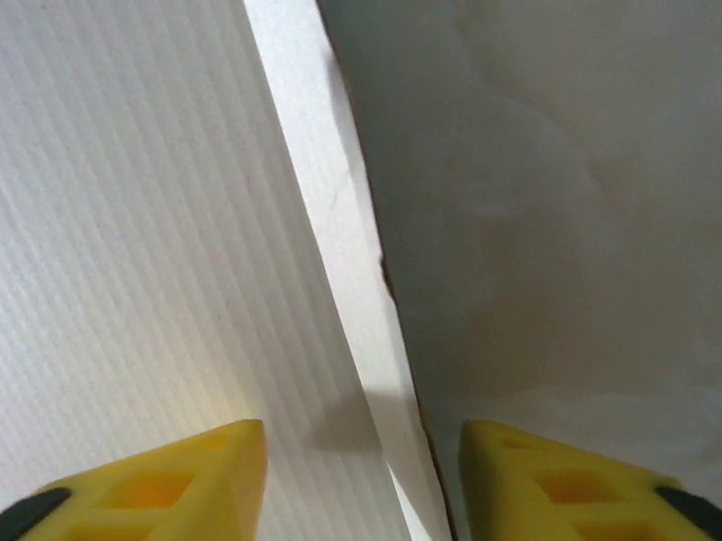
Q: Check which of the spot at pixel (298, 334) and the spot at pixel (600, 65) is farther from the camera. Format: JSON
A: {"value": "spot at pixel (298, 334)"}
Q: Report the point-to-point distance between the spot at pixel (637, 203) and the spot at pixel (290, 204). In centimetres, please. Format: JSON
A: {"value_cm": 6.7}
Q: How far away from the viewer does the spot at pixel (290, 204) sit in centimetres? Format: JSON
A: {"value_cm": 9.1}
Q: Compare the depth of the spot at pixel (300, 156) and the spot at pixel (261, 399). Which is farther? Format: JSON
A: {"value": "spot at pixel (261, 399)"}
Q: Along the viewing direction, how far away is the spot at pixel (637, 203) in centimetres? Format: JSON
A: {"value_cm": 8.3}
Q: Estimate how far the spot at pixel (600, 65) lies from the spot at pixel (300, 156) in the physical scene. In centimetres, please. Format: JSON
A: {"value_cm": 5.6}
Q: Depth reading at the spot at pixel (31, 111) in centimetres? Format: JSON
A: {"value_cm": 9.1}
